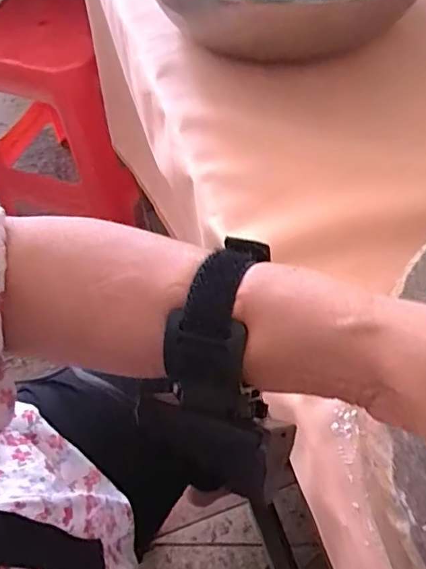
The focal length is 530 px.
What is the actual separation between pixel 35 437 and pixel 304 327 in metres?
0.31

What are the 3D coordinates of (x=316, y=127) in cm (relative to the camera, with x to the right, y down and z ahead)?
(9.3, -14.2, 47.7)

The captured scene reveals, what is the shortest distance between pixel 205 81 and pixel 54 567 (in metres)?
0.42

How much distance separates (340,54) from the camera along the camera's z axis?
526mm

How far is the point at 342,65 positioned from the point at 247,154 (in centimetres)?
15.4

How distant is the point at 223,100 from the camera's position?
1.629ft

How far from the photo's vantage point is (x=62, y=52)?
978mm

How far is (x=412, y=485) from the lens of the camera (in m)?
0.27

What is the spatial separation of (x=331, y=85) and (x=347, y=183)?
12.6 centimetres

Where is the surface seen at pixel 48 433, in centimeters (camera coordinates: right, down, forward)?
(-13.4, 12.1, 44.3)

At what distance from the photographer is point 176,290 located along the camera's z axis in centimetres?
23.1

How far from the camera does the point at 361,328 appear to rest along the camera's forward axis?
0.651 feet

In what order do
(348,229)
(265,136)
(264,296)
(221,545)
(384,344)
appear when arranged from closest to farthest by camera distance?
(384,344)
(264,296)
(348,229)
(265,136)
(221,545)

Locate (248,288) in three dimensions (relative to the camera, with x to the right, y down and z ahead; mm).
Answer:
(15, 1, 223)

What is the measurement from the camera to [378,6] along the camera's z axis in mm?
506

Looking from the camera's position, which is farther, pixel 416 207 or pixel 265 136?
pixel 265 136

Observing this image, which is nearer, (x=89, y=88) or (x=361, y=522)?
(x=361, y=522)

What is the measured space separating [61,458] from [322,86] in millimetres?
407

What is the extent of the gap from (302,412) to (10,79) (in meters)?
0.92

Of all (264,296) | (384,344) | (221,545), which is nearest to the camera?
(384,344)

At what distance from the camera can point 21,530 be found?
0.31 m

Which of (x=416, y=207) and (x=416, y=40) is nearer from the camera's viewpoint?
(x=416, y=207)

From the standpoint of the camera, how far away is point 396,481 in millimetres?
275
